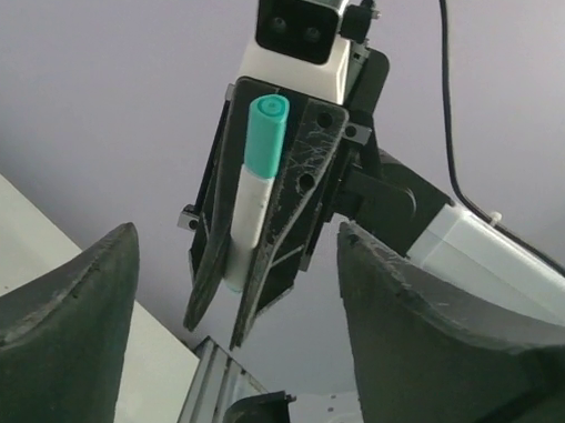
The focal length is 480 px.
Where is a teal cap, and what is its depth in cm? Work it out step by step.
Location: (269, 114)
Edges: (246, 132), (283, 138)
Span in pixels = sqrt((283 - 246)^2 + (138 - 132)^2) = 37 px
Physical span: about 1.2 cm
Depth = focal length * physical span / span in pixels = 480 * 1.2 / 37 = 15.6 cm
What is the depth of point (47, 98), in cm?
70.8
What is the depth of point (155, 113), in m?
0.702
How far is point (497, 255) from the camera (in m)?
0.350
